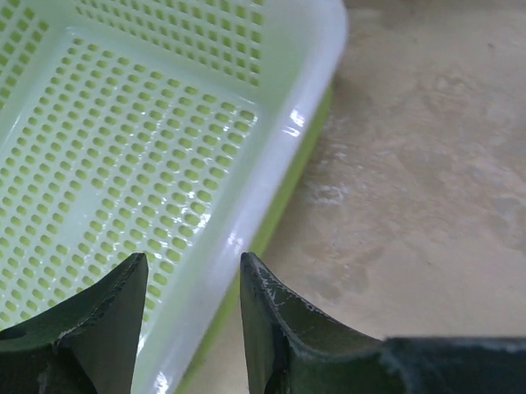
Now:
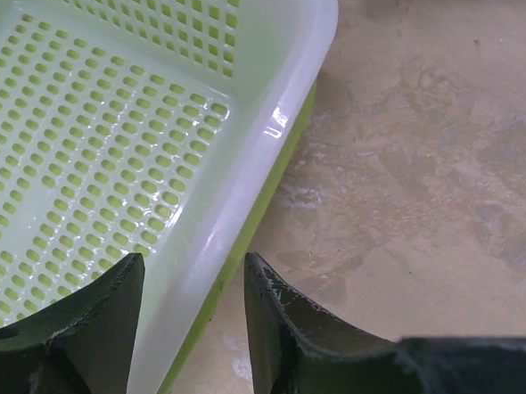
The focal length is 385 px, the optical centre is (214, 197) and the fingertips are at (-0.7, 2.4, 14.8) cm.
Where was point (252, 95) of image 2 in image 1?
[277, 102]
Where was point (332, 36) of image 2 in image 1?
[344, 43]
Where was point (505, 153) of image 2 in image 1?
[522, 149]
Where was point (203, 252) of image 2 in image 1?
[227, 246]
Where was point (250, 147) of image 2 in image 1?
[271, 145]
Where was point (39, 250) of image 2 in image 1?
[89, 243]
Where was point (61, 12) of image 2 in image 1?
[107, 35]
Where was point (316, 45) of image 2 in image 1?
[329, 53]
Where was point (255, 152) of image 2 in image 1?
[275, 150]
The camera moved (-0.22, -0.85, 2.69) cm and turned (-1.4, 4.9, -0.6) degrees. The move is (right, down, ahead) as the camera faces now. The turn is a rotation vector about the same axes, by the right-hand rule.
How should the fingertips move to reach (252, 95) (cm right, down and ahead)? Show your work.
Same point in image 1: (277, 102)
Lens distortion: small
Without the rotation = (277, 102) rotated by (1.4, -4.9, 0.6) degrees = (245, 93)
Parallax in x = 245 - 252 = -7 px, too small to triangulate
Depth: about 24.0 cm
Right of the camera = (x - centre x) * depth / focal length = (252 - 214) * 24.0 / 385 = 2.4 cm
Down from the camera = (y - centre y) * depth / focal length = (95 - 197) * 24.0 / 385 = -6.4 cm
From the fingertips = (right, down, depth) - fingertips = (2.4, -6.4, 24.0) - (-0.7, 2.4, 14.8) = (3.1, -8.8, 9.2) cm
Would the fingertips close on that exact spot? no
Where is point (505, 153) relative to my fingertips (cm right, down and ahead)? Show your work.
Same point in image 1: (522, 149)
Lens distortion: small
Without the rotation = (522, 149) rotated by (1.4, -4.9, 0.6) degrees = (473, 146)
Parallax in x = 473 - 505 = -32 px
Pixels from centre = 473 - 214 = 259 px
Depth = (focal length * move right - pixels from centre * move ahead) / parallax = (385 * (-0.22) - 259 * 2.69) / (-32) = (-84.7 - 696.71) / (-32) = -781.41 / (-32) = 24.4 cm
Right of the camera: about 18.7 cm
Down from the camera: about -2.8 cm
From the fingertips = (right, down, depth) - fingertips = (18.7, -2.8, 24.4) - (-0.7, 2.4, 14.8) = (19.4, -5.2, 9.6) cm
Would the fingertips close on that exact spot? no
